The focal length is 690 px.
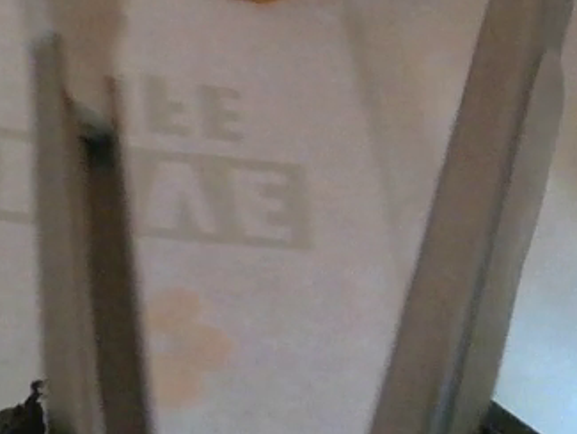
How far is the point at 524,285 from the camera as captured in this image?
0.668 feet

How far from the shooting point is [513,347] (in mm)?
210

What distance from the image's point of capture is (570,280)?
0.194m

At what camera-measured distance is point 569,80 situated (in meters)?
0.183

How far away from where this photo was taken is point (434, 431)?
3.35 inches

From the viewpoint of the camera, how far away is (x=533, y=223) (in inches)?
7.77

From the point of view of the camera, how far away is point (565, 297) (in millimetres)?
196

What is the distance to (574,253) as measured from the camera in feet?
0.628

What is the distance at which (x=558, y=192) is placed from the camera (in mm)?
191
